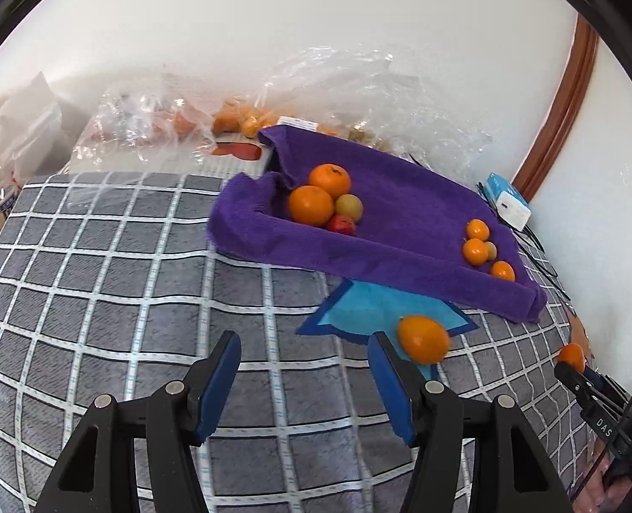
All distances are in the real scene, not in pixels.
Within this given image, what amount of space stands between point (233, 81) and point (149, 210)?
30.3 cm

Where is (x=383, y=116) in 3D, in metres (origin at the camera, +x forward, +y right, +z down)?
(0.384, 0.116, -0.236)

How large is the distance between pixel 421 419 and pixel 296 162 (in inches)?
11.39

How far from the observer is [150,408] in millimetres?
55

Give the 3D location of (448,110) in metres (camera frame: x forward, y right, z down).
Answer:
(0.426, 0.275, -0.303)

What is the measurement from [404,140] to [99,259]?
42.4cm

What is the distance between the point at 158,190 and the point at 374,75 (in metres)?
0.363

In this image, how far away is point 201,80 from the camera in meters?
0.338

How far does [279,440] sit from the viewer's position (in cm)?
10.9

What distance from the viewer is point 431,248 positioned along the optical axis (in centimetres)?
26.5

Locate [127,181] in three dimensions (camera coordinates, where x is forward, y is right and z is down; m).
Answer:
(0.196, -0.180, -0.075)

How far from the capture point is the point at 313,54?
0.986ft

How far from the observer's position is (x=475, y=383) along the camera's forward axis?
0.545 ft

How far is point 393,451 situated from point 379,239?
183 mm

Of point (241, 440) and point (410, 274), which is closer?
point (241, 440)

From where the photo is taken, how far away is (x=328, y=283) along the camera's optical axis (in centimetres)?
19.5

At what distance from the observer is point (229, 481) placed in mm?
86

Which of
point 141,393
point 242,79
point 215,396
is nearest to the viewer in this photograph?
point 215,396

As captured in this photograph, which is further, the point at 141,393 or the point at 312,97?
the point at 312,97

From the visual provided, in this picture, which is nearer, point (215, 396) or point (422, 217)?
point (215, 396)

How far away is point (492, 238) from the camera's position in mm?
314

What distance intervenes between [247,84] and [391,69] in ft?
0.825

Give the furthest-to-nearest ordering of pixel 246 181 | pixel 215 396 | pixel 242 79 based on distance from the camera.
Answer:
pixel 242 79
pixel 246 181
pixel 215 396
